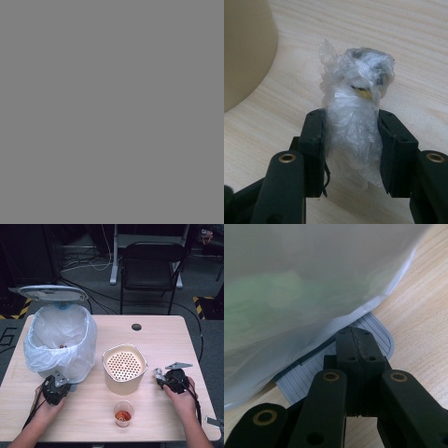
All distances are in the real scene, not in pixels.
pixel [271, 115] → pixel [340, 22] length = 0.098 metres
dist pixel [429, 18] to pixel [372, 112] = 0.126 metres
depth of pixel [372, 112] = 0.094 metres
farther of pixel [376, 197] and pixel [340, 22] = pixel [340, 22]
